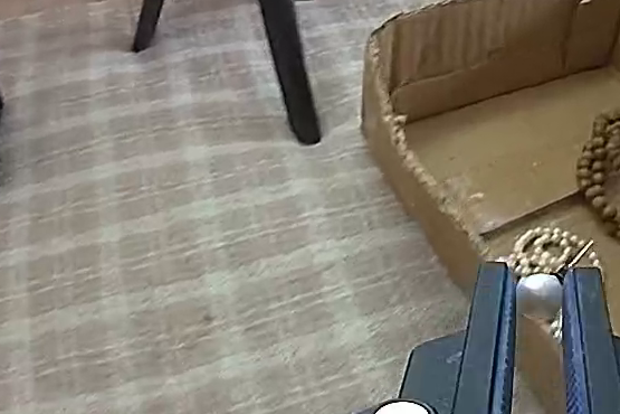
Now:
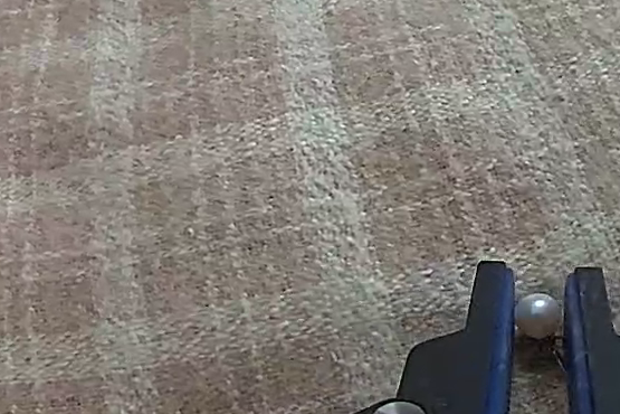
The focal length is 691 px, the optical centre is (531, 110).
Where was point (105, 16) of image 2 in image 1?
out of view
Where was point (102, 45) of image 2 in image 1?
out of view
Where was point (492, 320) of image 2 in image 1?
on the gripper
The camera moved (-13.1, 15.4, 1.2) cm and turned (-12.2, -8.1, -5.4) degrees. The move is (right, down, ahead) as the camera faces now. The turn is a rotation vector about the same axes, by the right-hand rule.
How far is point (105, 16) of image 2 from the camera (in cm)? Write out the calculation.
Same point in image 1: out of view, so can't triangulate
Depth by eye ~ 15.4 cm
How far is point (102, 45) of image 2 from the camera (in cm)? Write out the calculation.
Same point in image 1: out of view, so can't triangulate
Depth by eye ~ 14.9 cm
